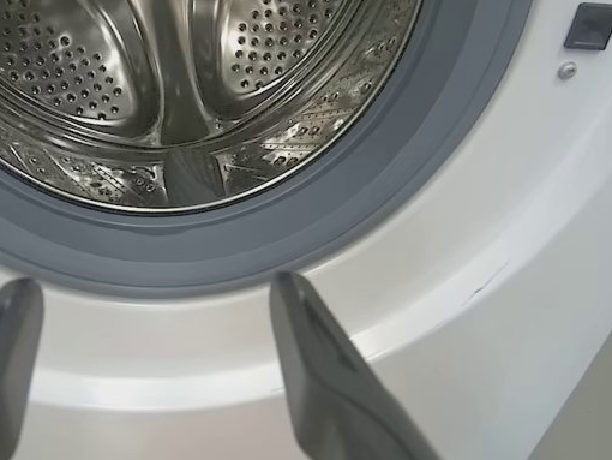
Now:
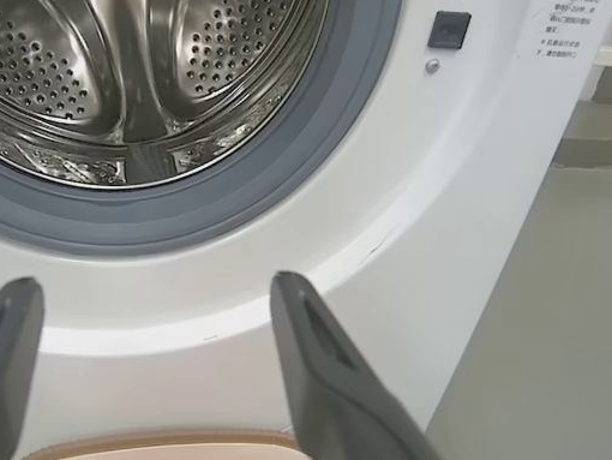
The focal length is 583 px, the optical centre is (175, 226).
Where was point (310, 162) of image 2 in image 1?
[403, 188]
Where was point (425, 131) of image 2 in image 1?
[548, 150]
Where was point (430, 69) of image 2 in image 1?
[563, 74]
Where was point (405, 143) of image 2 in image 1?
[522, 164]
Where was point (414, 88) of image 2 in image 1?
[542, 97]
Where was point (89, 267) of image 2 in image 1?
[134, 310]
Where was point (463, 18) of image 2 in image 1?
[611, 12]
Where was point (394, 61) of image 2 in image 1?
[519, 65]
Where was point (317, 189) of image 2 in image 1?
[410, 218]
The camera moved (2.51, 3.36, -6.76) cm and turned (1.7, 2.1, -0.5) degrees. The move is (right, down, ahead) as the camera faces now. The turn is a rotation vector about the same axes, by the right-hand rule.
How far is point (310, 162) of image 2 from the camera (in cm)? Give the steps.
Match in image 1: (403, 188)
Lens distortion: small
With the camera's turn undone = (403, 188) rotated by (-1.7, -2.1, 0.5) degrees = (379, 208)
Disparity in x = 379 - 310 = 69 px
Pixels from centre = 379 - 175 = 204 px
Depth = (focal length * move right - pixels from centre * move ahead) / disparity = (583 * 2.51 - 204 * (-6.76)) / 69 = (1463.33 - (-1379.04)) / 69 = 2842.37 / 69 = 41.2 cm
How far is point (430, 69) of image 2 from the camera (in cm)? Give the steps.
Match in image 1: (563, 74)
Lens distortion: too large to triangulate
Estimated depth ≈ 37.1 cm
